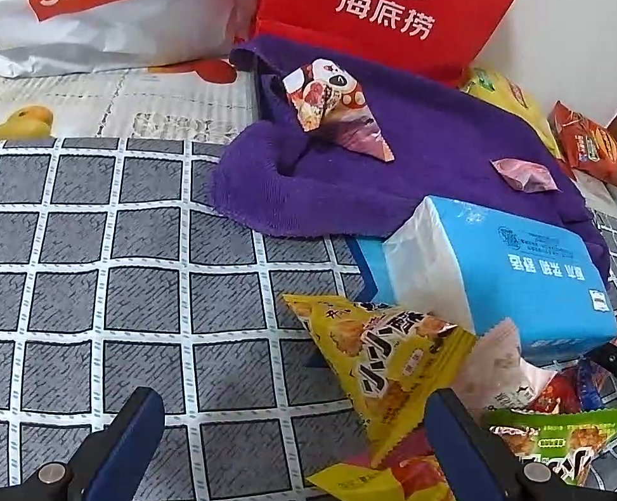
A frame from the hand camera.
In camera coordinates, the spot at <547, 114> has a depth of 55.3 centimetres.
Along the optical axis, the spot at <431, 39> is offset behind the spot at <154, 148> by 10.7 centimetres.
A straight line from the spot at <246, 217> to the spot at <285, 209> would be 2.4 centimetres long.
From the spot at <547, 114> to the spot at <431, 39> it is 36.2 centimetres.
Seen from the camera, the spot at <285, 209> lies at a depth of 20.5 centimetres.
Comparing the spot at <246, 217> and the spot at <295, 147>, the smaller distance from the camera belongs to the spot at <246, 217>.
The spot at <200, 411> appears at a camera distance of 15.4 centimetres.
